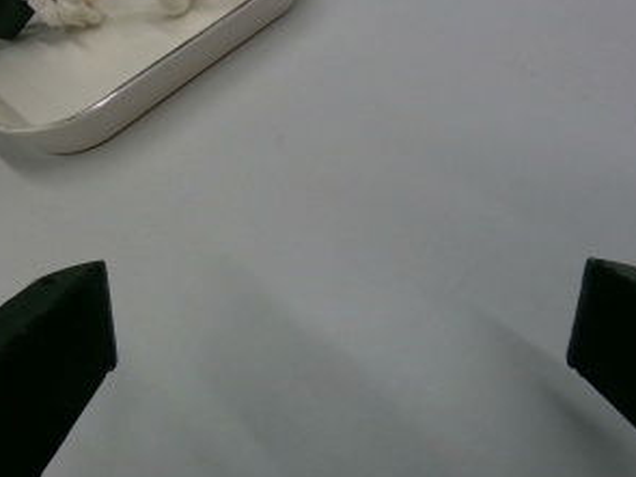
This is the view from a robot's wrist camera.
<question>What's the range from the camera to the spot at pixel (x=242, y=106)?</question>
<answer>It's about 17.3 cm away.</answer>
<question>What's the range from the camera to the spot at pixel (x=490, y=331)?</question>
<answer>It's about 11.5 cm away.</answer>
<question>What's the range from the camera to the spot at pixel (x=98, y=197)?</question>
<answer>It's about 15.5 cm away.</answer>
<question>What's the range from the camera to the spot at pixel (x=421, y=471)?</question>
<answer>It's about 9.9 cm away.</answer>
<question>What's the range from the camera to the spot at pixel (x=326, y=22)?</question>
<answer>It's about 19.8 cm away.</answer>
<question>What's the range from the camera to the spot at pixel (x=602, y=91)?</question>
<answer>It's about 15.8 cm away.</answer>
